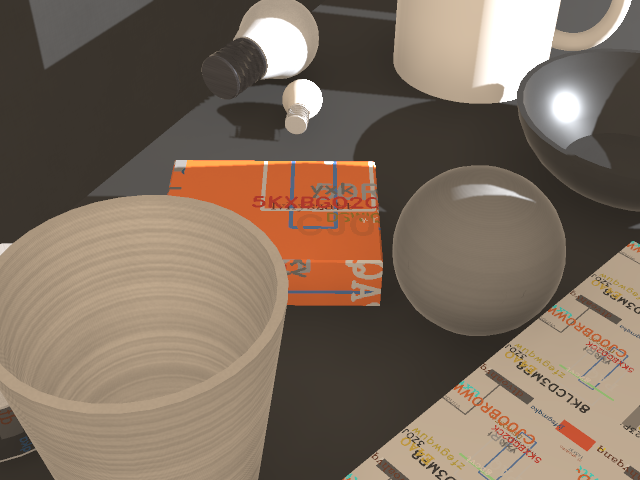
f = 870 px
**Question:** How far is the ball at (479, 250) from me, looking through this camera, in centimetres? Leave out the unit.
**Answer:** 30.8

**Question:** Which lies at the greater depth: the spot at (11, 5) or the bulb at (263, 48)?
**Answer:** spot at (11, 5)

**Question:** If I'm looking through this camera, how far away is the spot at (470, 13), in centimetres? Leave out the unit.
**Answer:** 45.3

